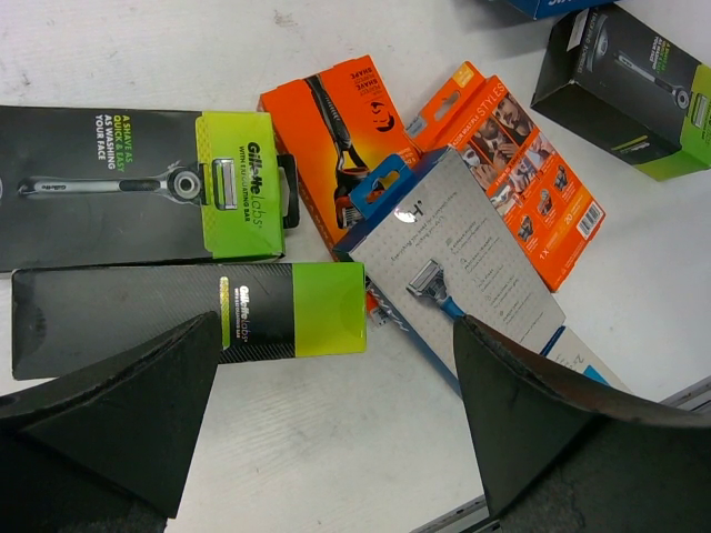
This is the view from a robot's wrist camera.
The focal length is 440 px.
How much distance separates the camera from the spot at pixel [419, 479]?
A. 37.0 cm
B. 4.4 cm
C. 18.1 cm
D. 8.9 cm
A
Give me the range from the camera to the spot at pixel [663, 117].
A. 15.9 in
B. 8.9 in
A
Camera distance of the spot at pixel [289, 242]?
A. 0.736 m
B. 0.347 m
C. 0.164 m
B
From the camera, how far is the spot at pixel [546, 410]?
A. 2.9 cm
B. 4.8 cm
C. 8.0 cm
C
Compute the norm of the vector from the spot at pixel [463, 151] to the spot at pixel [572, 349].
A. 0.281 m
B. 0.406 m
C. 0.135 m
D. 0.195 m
D
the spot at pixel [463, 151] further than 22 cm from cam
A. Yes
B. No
A
